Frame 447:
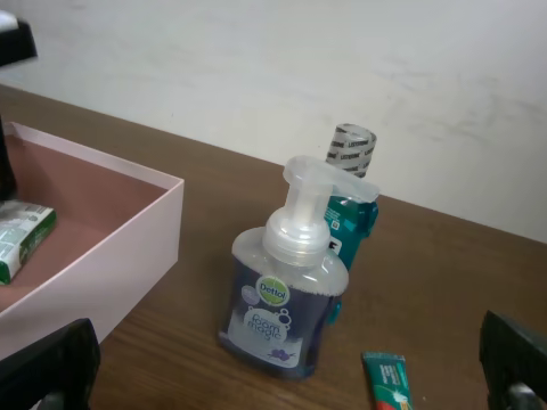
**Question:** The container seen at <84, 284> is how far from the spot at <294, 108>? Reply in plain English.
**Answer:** Straight-line distance, the spot at <294, 108> to the container seen at <84, 284>: 0.45 metres.

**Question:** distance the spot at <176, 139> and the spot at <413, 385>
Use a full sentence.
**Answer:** A straight line from the spot at <176, 139> to the spot at <413, 385> would be 0.52 metres long.

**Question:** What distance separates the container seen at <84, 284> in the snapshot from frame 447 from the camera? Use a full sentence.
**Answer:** The camera is separated from the container seen at <84, 284> in the snapshot from frame 447 by 0.23 metres.

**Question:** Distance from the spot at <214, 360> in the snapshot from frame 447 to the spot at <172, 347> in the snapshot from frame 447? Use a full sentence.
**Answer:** The distance of the spot at <172, 347> in the snapshot from frame 447 from the spot at <214, 360> in the snapshot from frame 447 is about 0.03 metres.

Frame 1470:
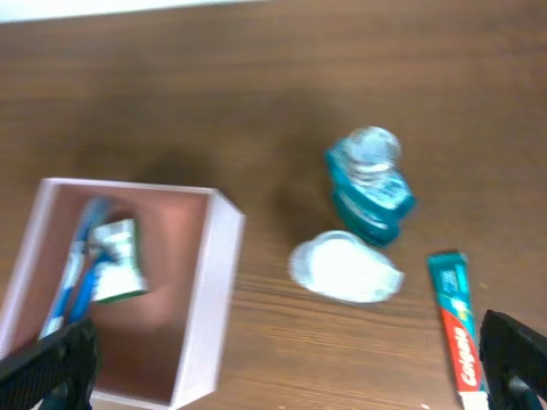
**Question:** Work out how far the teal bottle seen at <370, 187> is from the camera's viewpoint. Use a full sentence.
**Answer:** Relative to the camera, the teal bottle seen at <370, 187> sits at a depth of 0.26 metres.

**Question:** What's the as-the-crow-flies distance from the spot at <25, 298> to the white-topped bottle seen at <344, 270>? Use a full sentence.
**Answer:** The white-topped bottle seen at <344, 270> lies at a distance from the spot at <25, 298> of about 0.33 metres.

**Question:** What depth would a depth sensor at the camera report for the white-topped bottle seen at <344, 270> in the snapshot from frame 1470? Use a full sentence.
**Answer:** The z-distance from the camera to the white-topped bottle seen at <344, 270> in the snapshot from frame 1470 is 0.23 metres.

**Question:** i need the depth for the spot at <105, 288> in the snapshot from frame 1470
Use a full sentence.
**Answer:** Looking through the camera, the spot at <105, 288> in the snapshot from frame 1470 is about 0.40 metres away.

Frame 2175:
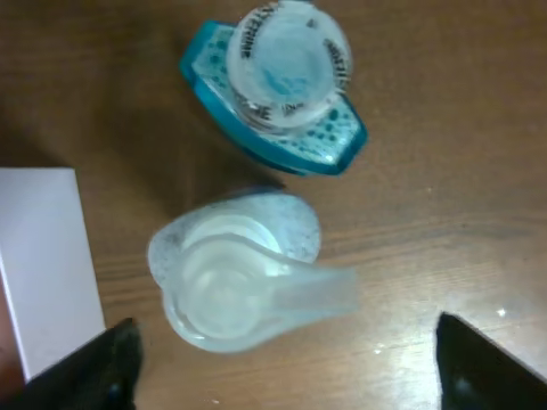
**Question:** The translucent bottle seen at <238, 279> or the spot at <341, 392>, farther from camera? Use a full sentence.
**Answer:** In terms of distance to the camera, between the translucent bottle seen at <238, 279> and the spot at <341, 392> the larger belongs to the spot at <341, 392>.

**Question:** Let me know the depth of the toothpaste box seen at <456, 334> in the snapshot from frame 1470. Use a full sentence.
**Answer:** The toothpaste box seen at <456, 334> in the snapshot from frame 1470 is at a depth of 0.33 metres.

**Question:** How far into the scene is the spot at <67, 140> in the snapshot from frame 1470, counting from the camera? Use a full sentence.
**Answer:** The distance between the camera and the spot at <67, 140> in the snapshot from frame 1470 comes out to 0.52 metres.

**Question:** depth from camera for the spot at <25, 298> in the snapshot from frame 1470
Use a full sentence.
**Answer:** The spot at <25, 298> in the snapshot from frame 1470 lies at roughly 0.37 metres from the camera.

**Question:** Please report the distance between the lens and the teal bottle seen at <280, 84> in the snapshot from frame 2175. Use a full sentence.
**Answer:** The distance from the camera to the teal bottle seen at <280, 84> in the snapshot from frame 2175 is 0.09 metres.

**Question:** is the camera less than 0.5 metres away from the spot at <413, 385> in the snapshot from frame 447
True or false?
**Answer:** True

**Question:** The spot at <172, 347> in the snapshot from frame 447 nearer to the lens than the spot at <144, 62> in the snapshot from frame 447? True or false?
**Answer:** True

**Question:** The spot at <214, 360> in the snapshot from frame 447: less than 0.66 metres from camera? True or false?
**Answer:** True

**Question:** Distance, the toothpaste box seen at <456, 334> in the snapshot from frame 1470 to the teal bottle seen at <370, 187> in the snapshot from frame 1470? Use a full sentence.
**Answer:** Between the toothpaste box seen at <456, 334> in the snapshot from frame 1470 and the teal bottle seen at <370, 187> in the snapshot from frame 1470, the distance is 0.18 metres.

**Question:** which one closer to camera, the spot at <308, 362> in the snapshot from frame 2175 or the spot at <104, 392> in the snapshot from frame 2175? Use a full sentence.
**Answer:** Measured from the camera, the closer of the spot at <308, 362> in the snapshot from frame 2175 and the spot at <104, 392> in the snapshot from frame 2175 is the spot at <104, 392> in the snapshot from frame 2175.

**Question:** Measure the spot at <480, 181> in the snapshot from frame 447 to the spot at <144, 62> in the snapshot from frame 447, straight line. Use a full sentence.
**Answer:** Between the spot at <480, 181> in the snapshot from frame 447 and the spot at <144, 62> in the snapshot from frame 447, the distance is 0.59 metres.

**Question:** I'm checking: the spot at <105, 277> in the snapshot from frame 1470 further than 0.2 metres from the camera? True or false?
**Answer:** True

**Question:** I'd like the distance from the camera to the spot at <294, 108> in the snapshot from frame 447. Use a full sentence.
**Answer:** In camera coordinates, the spot at <294, 108> in the snapshot from frame 447 has a depth of 0.60 metres.

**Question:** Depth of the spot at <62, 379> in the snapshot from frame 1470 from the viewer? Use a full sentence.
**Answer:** Looking through the camera, the spot at <62, 379> in the snapshot from frame 1470 is about 0.07 metres away.

